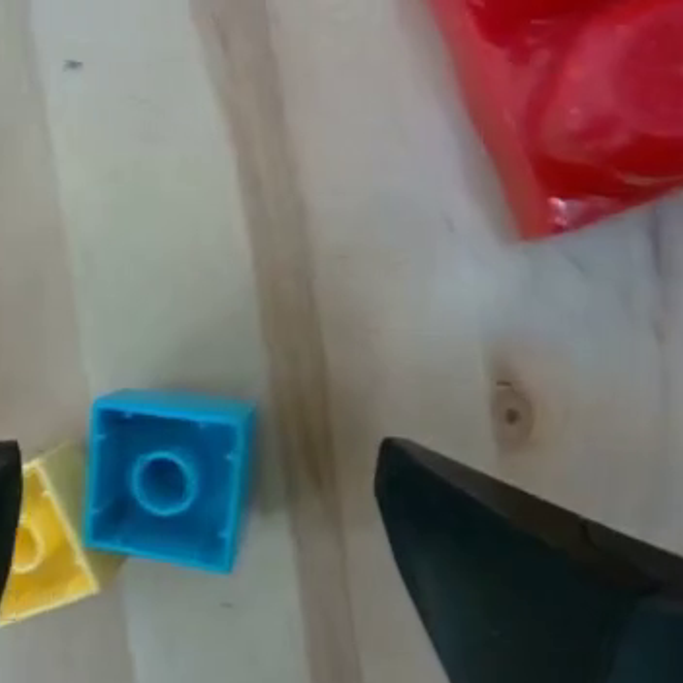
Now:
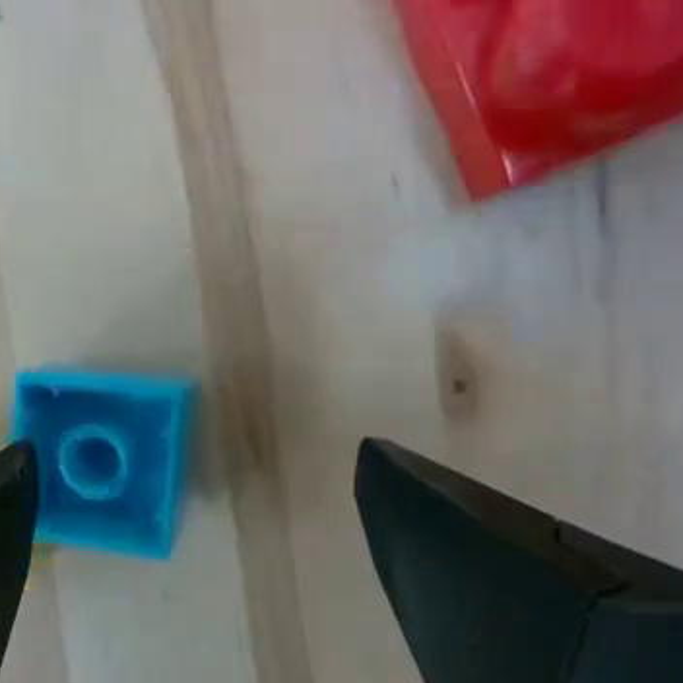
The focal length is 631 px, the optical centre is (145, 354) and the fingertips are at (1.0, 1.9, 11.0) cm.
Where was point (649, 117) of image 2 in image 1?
out of view
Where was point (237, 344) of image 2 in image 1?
[295, 369]
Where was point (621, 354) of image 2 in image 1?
[678, 389]
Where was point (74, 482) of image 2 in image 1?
[146, 500]
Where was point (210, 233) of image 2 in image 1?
[270, 266]
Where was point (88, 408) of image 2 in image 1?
[158, 432]
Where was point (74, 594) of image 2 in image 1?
[140, 603]
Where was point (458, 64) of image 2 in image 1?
[510, 117]
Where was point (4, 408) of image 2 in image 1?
[80, 430]
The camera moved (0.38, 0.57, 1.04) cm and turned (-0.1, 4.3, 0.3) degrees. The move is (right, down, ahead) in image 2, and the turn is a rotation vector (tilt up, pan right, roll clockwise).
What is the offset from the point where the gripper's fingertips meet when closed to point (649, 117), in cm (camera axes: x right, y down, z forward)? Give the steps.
In image 1: out of view, so can't triangulate
Depth ~ 9.7 cm
Right of the camera ~ 7.9 cm
Down from the camera ~ -3.7 cm
Offset = (right, down, depth) - fingertips = (7.9, -3.7, 9.7) - (1.0, 1.9, 11.0) = (6.9, -5.6, -1.3) cm
Between the fingers? no
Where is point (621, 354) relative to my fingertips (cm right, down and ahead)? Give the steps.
In image 1: (678, 389)
Lens distortion: small
Without the rotation = (678, 389) rotated by (0.1, -4.3, -0.3) degrees = (602, 383)
Shift in y = 383 - 354 = 29 px
Pixels from centre = 383 - 354 = 29 px
Depth = (focal length * move down - pixels from centre * move ahead) / shift = (631 * 0.57 - 29 * 1.04) / 29 = (359.67 - 30.16) / 29 = 329.51 / 29 = 11.4 cm
Right of the camera = (x - centre x) * depth / focal length = (621 - 145) * 11.4 / 631 = 8.6 cm
Down from the camera = (y - centre y) * depth / focal length = (354 - 354) * 11.4 / 631 = 0.0 cm
Offset = (right, down, depth) - fingertips = (8.6, 0.0, 11.4) - (1.0, 1.9, 11.0) = (7.6, -1.9, 0.4) cm
Between the fingers? no
